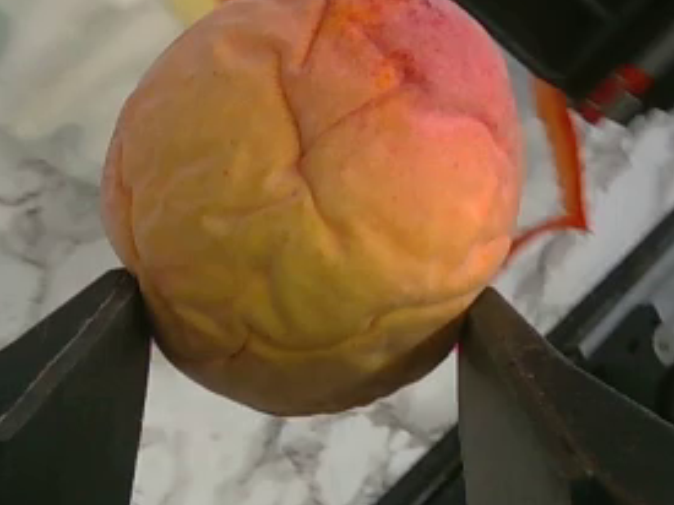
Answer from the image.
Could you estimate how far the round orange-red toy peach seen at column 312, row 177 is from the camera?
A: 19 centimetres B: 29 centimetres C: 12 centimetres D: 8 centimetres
C
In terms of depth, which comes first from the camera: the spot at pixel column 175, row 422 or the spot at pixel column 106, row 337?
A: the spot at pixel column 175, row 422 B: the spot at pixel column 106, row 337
B
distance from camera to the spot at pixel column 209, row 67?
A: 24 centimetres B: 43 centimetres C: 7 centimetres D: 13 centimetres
D
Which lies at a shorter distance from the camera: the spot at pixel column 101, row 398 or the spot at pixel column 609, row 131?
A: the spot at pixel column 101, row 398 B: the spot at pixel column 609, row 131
A
